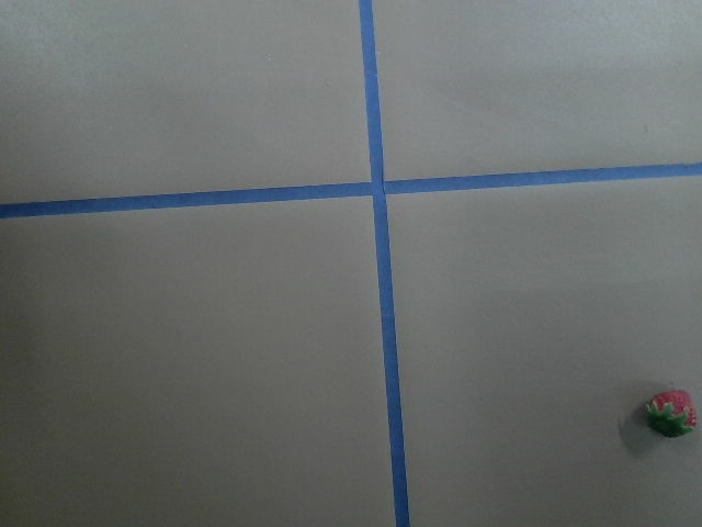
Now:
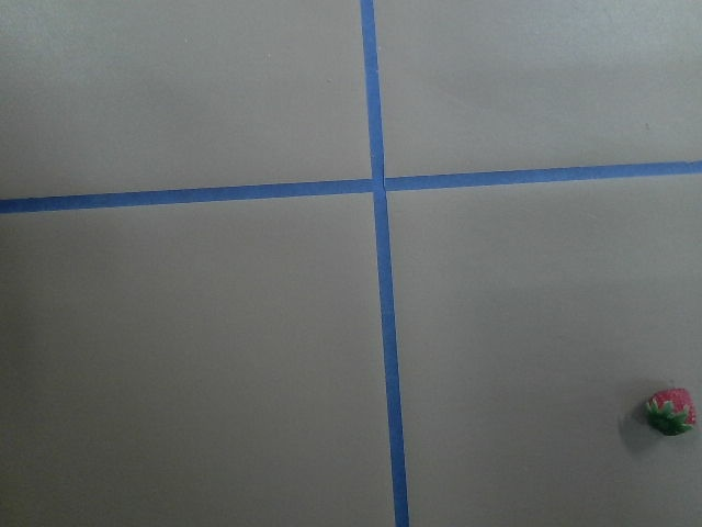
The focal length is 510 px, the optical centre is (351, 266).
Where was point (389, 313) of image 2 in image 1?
[389, 316]
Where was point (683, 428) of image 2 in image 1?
[684, 430]
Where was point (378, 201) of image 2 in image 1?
[378, 204]
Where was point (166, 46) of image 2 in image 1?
[166, 51]
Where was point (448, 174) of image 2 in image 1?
[447, 176]
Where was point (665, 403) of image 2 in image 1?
[665, 405]
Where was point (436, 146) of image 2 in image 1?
[435, 149]
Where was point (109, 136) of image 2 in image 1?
[110, 141]
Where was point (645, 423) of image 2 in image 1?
[645, 425]
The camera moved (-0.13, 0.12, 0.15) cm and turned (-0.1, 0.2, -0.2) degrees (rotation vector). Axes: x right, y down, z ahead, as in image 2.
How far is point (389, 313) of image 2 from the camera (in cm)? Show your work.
Same point in image 1: (389, 316)
Lens distortion: small
With the camera's turn undone = (389, 316) rotated by (0.1, -0.2, 0.2) degrees = (387, 315)
Parallax in x = 387 - 389 = -2 px, too small to triangulate
Depth ~ 36.8 cm
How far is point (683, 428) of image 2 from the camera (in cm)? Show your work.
Same point in image 1: (684, 430)
Lens distortion: small
With the camera's turn undone = (684, 430) rotated by (0.1, -0.2, 0.2) degrees = (681, 430)
Parallax in x = 681 - 683 = -2 px, too small to triangulate
Depth ~ 34.5 cm
